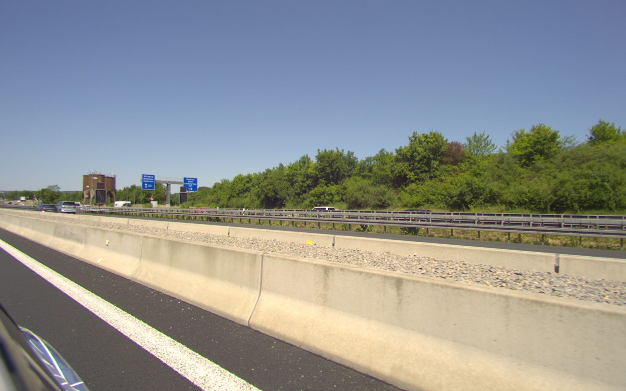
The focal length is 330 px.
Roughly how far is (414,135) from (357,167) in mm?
11298

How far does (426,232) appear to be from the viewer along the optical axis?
2013cm

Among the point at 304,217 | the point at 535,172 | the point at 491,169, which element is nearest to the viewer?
the point at 304,217

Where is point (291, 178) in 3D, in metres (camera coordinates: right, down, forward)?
(-3.63, -3.54, 73.60)

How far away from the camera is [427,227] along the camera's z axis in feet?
58.9

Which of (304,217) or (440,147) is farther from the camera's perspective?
(440,147)

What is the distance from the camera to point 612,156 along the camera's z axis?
33.5 metres

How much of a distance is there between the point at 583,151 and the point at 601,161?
1.88 metres

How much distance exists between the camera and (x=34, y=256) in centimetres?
885

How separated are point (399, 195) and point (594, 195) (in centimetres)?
2282

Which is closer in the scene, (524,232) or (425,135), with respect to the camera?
(524,232)

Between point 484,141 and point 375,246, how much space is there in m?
38.6

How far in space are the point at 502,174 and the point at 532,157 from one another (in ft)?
11.4

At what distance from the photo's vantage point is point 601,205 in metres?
30.6

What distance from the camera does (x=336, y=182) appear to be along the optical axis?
200 ft

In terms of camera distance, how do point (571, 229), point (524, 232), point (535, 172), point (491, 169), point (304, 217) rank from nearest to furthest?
1. point (571, 229)
2. point (524, 232)
3. point (304, 217)
4. point (535, 172)
5. point (491, 169)

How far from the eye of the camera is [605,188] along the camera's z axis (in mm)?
30456

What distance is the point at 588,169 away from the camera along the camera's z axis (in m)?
32.3

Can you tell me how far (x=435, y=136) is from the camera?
166 feet

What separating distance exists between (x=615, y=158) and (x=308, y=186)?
4519cm

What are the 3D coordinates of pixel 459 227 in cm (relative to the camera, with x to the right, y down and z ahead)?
(784, 170, 1689)

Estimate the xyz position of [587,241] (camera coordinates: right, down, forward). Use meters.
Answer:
(12.89, 2.13, 15.03)

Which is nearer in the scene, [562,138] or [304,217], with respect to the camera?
[304,217]
